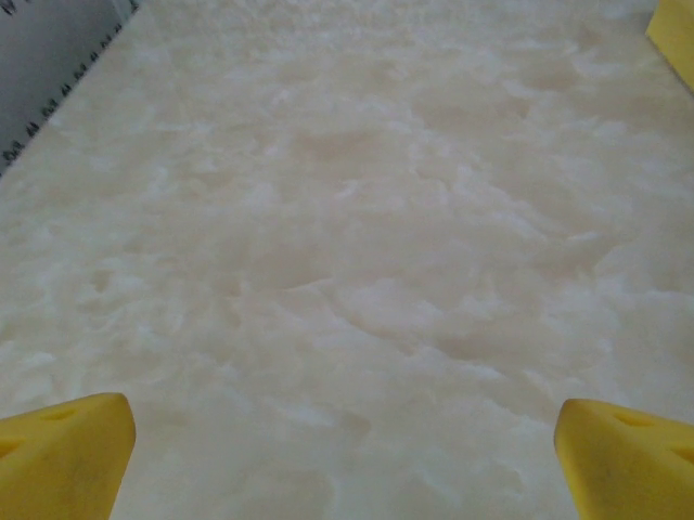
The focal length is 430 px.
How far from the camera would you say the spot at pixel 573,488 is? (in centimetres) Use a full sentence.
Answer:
Seen from the camera, the spot at pixel 573,488 lies at a depth of 8.8 cm.
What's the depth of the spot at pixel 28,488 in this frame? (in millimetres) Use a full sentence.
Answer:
Measured from the camera, the spot at pixel 28,488 is 65 mm away.
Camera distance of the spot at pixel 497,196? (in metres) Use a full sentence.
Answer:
The camera sees the spot at pixel 497,196 at a depth of 0.220 m.
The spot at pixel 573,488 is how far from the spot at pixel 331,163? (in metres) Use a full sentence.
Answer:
The segment joining the spot at pixel 331,163 and the spot at pixel 573,488 has a length of 0.199 m.
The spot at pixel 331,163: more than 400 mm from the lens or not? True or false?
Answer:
false
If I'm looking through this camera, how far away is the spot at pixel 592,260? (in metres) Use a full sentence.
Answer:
The spot at pixel 592,260 has a depth from the camera of 0.192 m.
